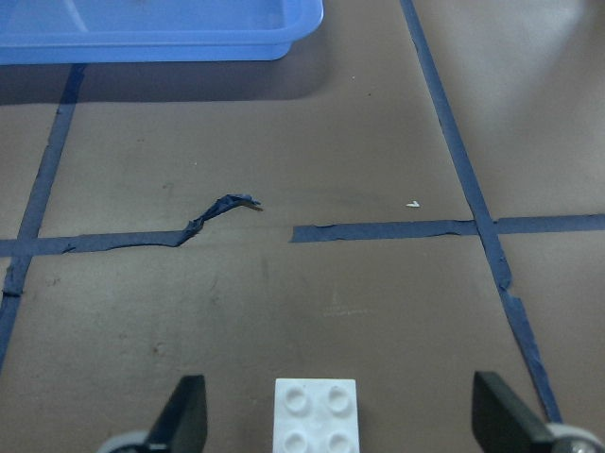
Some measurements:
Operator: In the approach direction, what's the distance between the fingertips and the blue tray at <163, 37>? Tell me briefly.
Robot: About 11.9 cm.
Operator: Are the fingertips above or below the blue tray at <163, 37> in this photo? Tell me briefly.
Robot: In the photo, the fingertips are below the blue tray at <163, 37>.
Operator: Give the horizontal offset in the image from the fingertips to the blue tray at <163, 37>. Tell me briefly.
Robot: Looks like 9.6 cm to the left.
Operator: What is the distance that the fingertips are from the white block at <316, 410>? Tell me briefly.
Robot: About 1.4 cm.
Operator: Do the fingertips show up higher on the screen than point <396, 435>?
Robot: Yes.
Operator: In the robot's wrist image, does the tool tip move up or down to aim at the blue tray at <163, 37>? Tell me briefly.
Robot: Direction: up.
